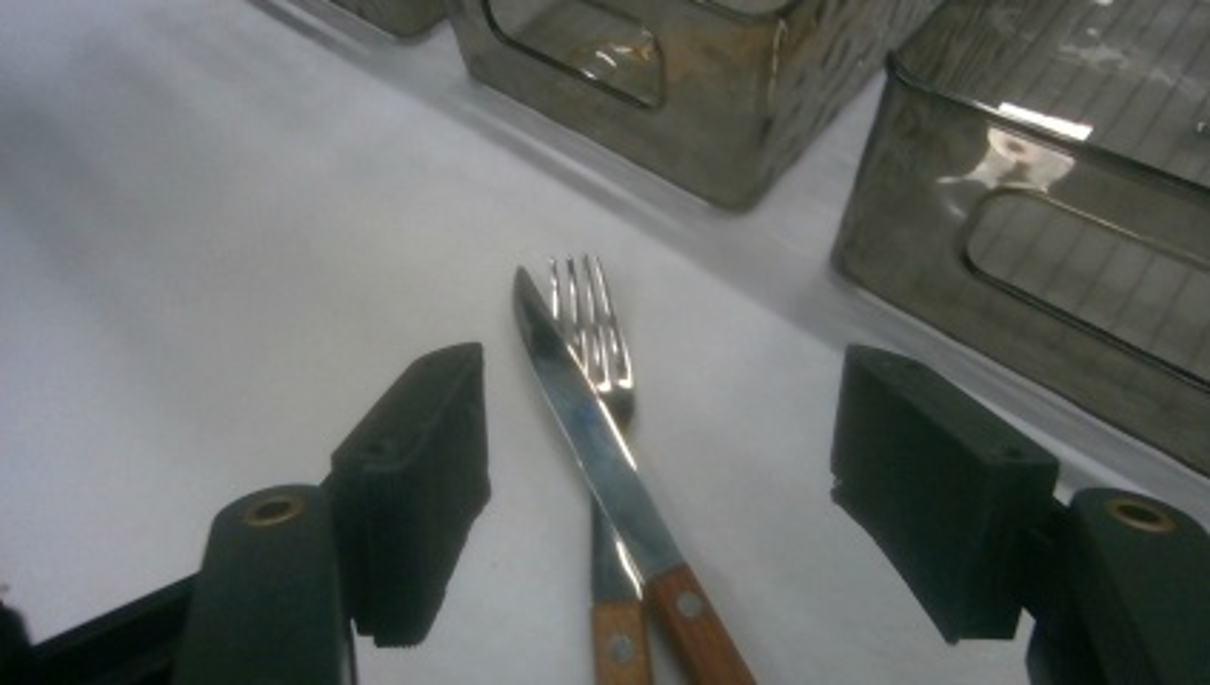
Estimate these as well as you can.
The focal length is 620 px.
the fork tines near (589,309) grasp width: 17 millimetres
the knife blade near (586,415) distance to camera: 185 millimetres
